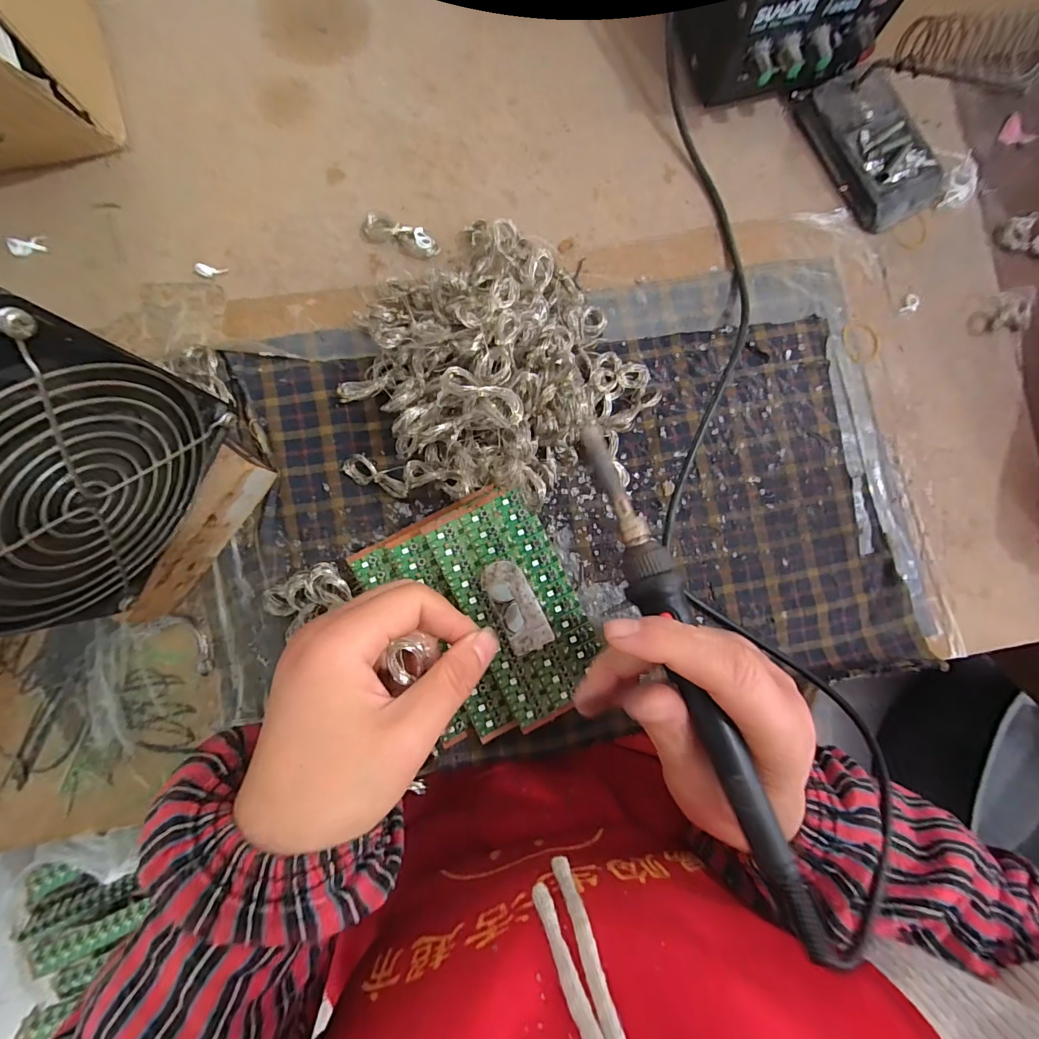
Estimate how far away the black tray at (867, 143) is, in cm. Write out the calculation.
Edge pixels: (829, 80), (912, 216)
Physical span ≈ 11.3 cm
Span in pixels = √((912 - 829)² + (216 - 80)²) = 159 px
Focal length ≈ 450 px
Depth = focal length × physical span / span in pixels = 450 × 11.3 / 159 = 32.0 cm
